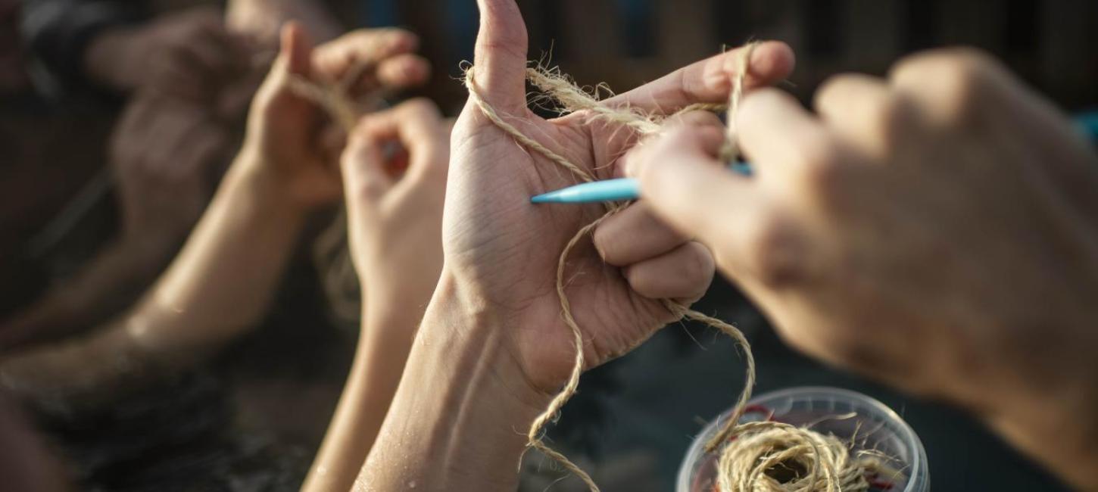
In this picture, how far from the camera is the blue knitting needle at 607,189?
Options: 0.391 metres | 0.671 metres
0.391 metres
So how far is the blue knitting needle at 607,189 from point 468,266?
Options: 0.062 metres | 0.040 metres
0.062 metres
What's the depth to point 936,151?
Options: 0.069 metres | 0.311 metres | 0.147 metres
0.311 metres
I'm trying to tell which is farther from the camera, point 991,341 or point 468,266.
Options: point 991,341 | point 468,266
point 468,266
Along the viewing direction, how far away is point 1036,273?
Options: 0.310 metres | 0.617 metres
0.310 metres
